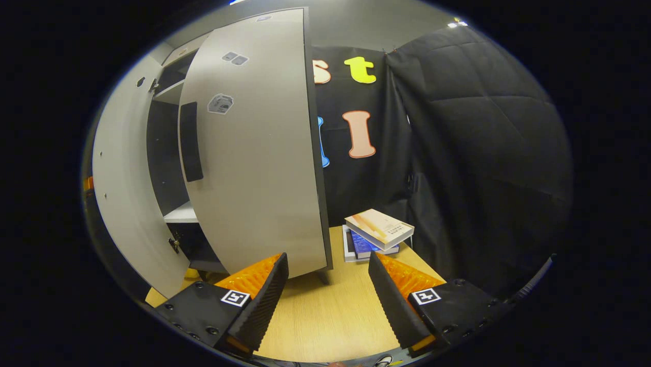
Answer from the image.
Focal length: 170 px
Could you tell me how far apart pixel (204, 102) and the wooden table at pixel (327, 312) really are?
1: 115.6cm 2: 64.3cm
2
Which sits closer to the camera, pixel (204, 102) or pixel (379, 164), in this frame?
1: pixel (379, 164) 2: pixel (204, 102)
2
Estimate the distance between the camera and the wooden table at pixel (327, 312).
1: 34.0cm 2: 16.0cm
1
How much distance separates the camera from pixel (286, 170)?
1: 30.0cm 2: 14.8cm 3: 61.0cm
1
